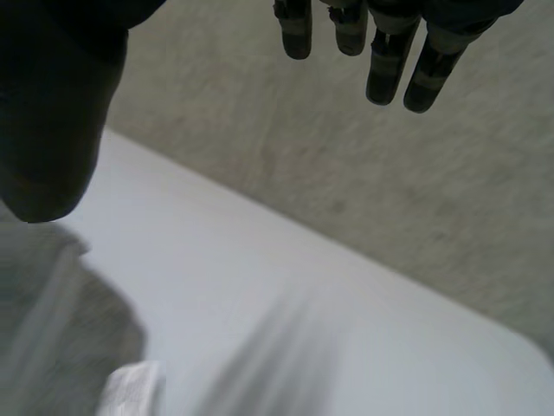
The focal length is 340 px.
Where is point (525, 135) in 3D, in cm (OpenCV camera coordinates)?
(42.0, -11.6, 56.3)

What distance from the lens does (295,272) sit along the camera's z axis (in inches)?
21.86

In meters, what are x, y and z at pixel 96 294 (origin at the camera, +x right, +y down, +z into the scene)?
(-0.179, 0.090, 0.342)

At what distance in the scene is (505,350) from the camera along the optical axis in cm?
56.9

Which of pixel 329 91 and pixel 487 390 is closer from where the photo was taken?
pixel 487 390

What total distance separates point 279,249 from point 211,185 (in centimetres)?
25.9

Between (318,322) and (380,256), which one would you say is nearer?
(318,322)

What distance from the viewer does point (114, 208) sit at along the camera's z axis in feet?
1.752

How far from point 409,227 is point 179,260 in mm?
443

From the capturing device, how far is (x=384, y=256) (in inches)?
27.50

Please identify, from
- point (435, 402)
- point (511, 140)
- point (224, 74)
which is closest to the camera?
point (435, 402)

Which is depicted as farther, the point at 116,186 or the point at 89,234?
the point at 116,186

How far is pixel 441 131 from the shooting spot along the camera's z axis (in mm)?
608

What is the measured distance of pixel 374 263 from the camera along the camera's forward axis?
69.7 cm

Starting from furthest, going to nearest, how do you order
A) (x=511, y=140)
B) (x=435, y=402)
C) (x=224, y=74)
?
(x=224, y=74)
(x=511, y=140)
(x=435, y=402)

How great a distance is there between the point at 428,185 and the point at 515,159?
0.466 ft

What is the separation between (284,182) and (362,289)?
0.282m

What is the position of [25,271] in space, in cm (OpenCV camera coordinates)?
(-25.3, 6.8, 34.4)

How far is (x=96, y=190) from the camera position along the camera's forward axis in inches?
22.31

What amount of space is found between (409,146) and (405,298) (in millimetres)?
277

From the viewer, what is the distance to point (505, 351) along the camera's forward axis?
1.859 feet

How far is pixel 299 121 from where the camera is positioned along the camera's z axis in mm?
701

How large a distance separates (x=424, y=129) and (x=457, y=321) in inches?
13.69
